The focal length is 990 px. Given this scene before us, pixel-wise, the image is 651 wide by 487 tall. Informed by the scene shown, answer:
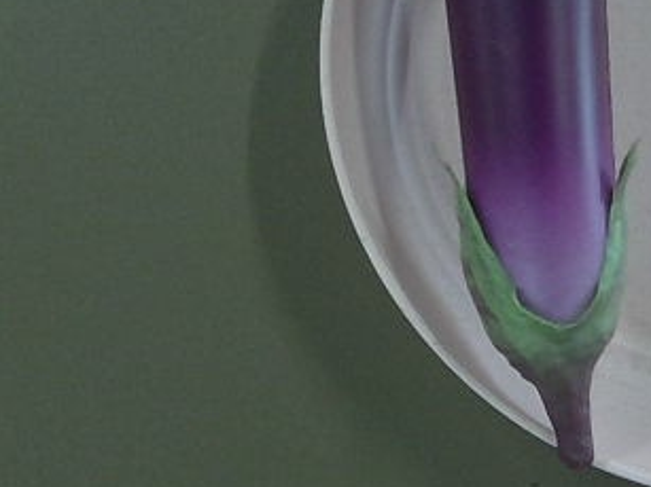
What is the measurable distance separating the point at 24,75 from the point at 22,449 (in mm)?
105

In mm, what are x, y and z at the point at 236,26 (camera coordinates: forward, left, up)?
(289, 26, 63)

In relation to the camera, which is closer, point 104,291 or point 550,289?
point 550,289

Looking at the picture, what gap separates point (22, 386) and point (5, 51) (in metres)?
0.095

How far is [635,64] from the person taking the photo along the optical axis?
26.8 cm

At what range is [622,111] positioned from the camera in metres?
0.268

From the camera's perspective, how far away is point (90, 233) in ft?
0.948

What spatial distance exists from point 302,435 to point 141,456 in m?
0.044

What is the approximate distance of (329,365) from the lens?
27.8 centimetres

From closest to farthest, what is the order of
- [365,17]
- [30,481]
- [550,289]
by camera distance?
1. [550,289]
2. [365,17]
3. [30,481]

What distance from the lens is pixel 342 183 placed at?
25.0 cm

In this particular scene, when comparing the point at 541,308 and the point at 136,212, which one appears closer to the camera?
the point at 541,308

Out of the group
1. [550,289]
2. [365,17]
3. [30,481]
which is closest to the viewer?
[550,289]

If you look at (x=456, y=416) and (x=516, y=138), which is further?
(x=456, y=416)

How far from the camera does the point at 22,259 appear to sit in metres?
0.290

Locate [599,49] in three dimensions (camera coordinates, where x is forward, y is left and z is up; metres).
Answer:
(0.228, -0.065, 0.046)

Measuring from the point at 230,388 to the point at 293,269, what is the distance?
3.7 cm

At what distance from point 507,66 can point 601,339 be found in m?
0.067

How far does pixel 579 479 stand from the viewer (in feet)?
0.875

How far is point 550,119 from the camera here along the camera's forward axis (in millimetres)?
222

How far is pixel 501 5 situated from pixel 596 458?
11.2cm

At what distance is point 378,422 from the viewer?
0.275 m

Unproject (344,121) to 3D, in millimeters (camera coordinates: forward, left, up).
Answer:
(255, -5, 32)
